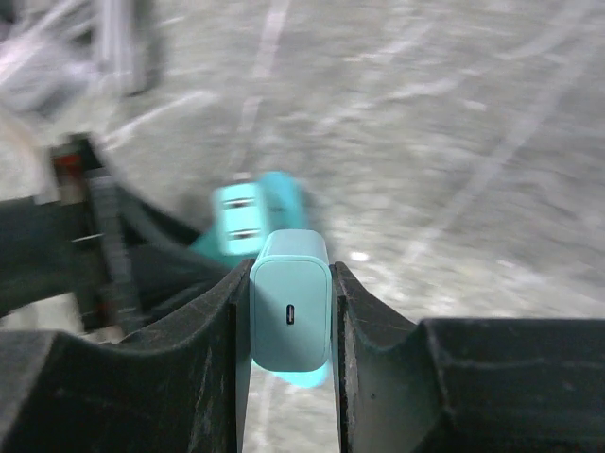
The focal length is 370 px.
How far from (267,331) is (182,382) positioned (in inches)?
2.43

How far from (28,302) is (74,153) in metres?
0.082

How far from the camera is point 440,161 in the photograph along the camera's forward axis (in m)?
0.257

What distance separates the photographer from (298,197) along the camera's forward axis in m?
0.249

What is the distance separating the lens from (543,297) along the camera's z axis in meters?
0.240

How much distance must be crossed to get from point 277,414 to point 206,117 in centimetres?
24.6

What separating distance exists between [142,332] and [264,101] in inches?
9.58

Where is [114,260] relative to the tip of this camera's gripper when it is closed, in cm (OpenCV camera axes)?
(-9.0, 0.1, 2.7)

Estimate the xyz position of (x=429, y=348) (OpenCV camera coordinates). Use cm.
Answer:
(1.3, 1.3, 3.9)

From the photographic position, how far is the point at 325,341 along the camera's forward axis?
4.98 inches

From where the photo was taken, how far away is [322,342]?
0.126 m

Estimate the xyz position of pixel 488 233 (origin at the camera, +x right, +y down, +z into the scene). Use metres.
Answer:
(0.120, 0.007, 0.249)

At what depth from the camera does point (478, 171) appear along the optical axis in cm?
25.0

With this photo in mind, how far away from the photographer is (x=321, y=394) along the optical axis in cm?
28.1

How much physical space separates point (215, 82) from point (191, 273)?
0.170 m

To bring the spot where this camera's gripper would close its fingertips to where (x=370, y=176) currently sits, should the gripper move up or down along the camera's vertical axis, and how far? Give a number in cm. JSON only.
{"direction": "up", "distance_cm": 5.2}

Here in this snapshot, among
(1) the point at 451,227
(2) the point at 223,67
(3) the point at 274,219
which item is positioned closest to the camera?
(3) the point at 274,219

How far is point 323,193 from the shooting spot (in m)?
0.279

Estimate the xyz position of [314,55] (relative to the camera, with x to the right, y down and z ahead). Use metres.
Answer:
(0.004, -0.128, 0.280)

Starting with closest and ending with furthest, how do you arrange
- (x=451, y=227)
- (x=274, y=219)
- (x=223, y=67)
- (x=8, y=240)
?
(x=8, y=240) → (x=274, y=219) → (x=451, y=227) → (x=223, y=67)

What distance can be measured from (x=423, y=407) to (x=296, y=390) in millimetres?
264

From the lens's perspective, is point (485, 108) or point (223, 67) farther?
point (223, 67)

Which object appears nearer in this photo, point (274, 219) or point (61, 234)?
point (61, 234)

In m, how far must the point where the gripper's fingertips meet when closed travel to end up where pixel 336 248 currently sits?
0.129

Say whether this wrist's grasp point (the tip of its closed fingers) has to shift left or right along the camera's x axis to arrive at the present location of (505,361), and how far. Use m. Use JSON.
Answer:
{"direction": "right", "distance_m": 0.020}

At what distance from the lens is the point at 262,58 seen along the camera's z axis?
291 mm

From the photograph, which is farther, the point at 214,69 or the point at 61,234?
the point at 214,69
